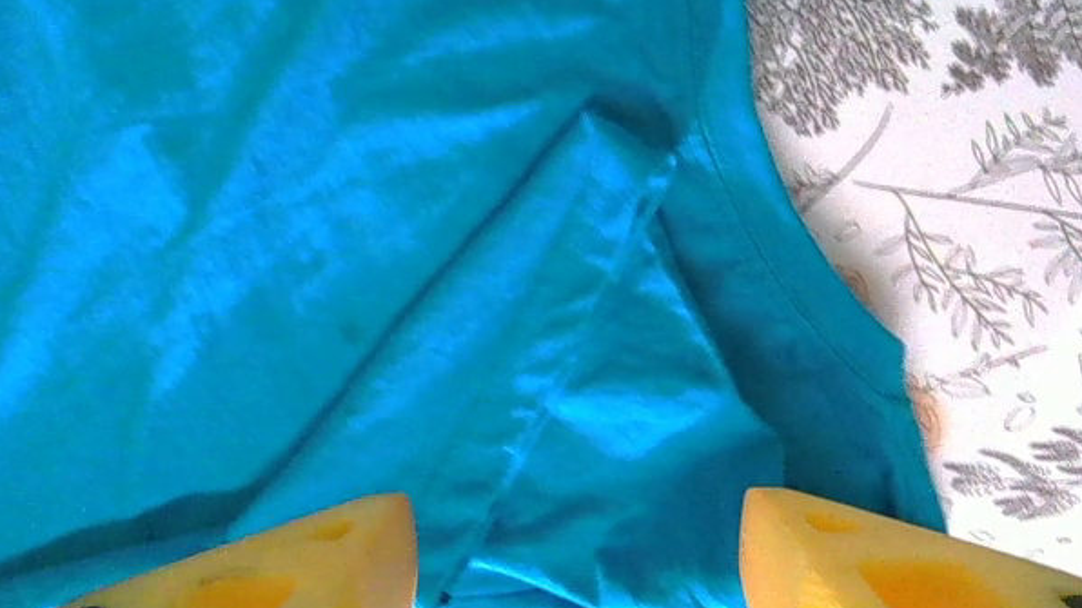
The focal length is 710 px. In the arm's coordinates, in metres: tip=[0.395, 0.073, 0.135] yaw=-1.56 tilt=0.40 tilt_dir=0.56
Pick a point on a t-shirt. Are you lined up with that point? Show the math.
T-shirt: at (527, 240)
Spot straight below the gripper: (658, 342)
Offset right in the picture ≈ -0.039 m
Offset up in the picture ≈ 0.029 m
Picture right, in the arm's axes = (cos(yaw), sin(yaw)) = (cos(-1.56), sin(-1.56)) = (0.011, -1.000)
Picture up, in the arm's axes = (-sin(yaw), cos(yaw)) = (1.000, 0.011)
Move = offset right * picture right + offset up * picture up = -0.039 * (0.011, -1.000) + 0.029 * (1.000, 0.011) = (0.029, 0.039) m
New position = tip + move = (0.395, 0.073) + (0.029, 0.039) = (0.424, 0.112) m
Length of the move = sqrt(0.029^2 + 0.039^2) = 0.049 m
Lined up (within 0.02 m)? 0.049 >= 0.02, so no
